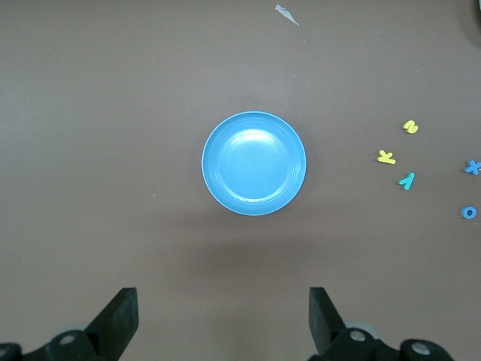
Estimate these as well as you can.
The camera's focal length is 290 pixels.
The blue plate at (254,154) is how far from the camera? I'd estimate 56.6 cm.
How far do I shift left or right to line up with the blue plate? Probably 3.2 cm to the right.
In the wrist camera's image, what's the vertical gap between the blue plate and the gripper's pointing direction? About 8.3 cm up.
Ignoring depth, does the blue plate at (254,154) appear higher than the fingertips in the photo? Yes.
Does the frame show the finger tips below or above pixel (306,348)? In the frame, the finger tips are above pixel (306,348).
